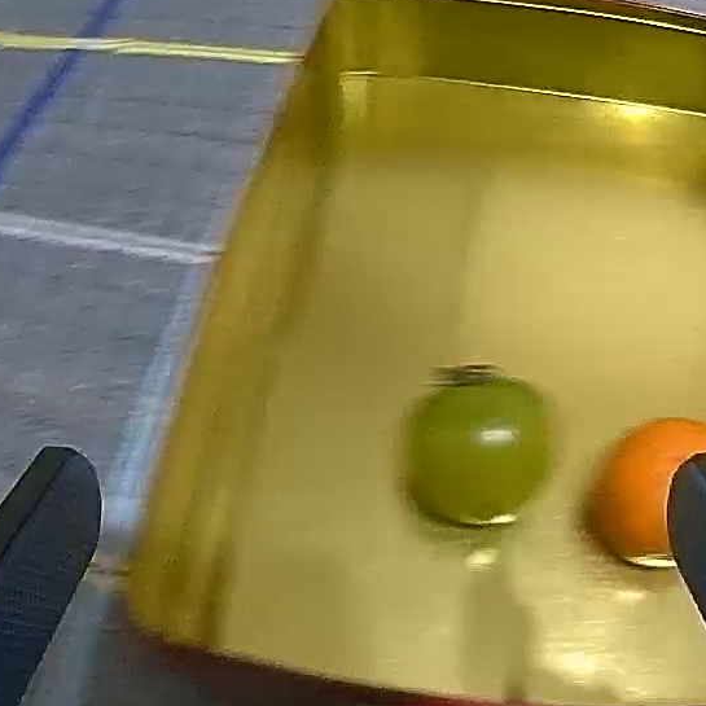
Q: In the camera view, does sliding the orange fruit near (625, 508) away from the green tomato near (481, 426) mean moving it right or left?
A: right
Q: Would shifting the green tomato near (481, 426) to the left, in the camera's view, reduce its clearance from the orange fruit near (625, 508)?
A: no
